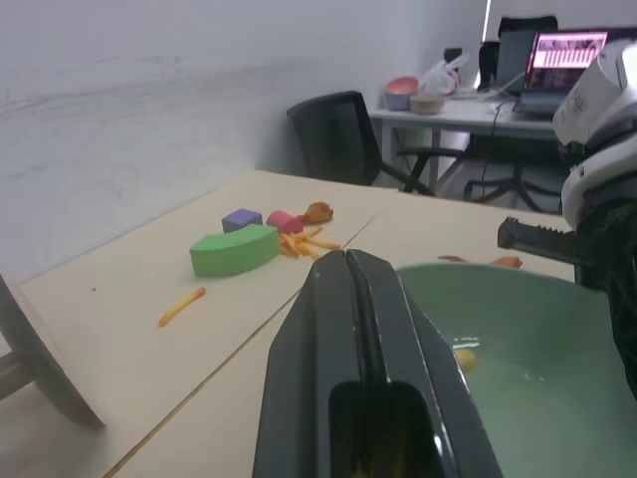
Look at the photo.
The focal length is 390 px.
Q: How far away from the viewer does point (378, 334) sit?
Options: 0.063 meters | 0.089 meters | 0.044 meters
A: 0.063 meters
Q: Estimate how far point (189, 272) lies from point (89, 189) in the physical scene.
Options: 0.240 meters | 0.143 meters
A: 0.240 meters
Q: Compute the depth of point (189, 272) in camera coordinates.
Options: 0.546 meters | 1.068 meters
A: 0.546 meters
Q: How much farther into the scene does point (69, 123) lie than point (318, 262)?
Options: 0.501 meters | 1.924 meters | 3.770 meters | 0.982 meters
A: 0.501 meters
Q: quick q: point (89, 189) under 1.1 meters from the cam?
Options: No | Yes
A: Yes
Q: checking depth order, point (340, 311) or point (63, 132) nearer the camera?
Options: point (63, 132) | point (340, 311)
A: point (340, 311)
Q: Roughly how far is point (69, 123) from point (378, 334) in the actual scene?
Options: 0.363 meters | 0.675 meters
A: 0.675 meters
